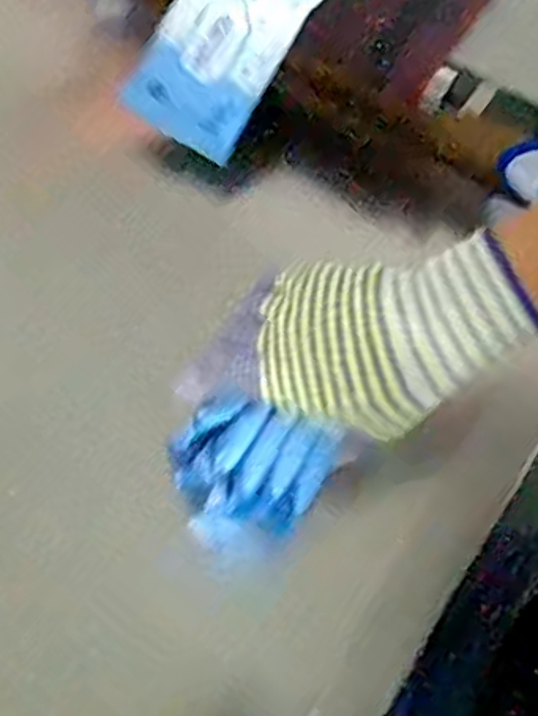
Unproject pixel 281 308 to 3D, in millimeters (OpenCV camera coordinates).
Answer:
(6, -25, 432)

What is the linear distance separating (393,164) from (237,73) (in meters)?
0.153

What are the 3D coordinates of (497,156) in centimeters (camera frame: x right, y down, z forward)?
(15.7, -13.8, 59.3)

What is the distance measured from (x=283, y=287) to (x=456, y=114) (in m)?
0.222

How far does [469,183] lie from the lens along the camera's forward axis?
0.623m

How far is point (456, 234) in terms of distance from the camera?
2.181 ft

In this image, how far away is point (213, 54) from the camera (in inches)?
21.90

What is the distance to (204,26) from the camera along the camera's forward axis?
1.826ft

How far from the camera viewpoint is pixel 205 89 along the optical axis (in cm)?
56.0

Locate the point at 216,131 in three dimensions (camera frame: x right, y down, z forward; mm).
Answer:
(-34, -149, 565)

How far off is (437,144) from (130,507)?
19.98 inches

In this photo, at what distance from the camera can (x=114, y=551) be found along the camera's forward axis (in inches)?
36.29

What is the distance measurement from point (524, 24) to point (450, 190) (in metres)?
0.128

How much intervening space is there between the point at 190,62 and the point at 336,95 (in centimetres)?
12.3

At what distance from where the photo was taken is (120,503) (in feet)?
3.023

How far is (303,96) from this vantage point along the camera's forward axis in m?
0.645

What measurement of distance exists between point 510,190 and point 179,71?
0.799 feet

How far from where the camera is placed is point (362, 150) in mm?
652
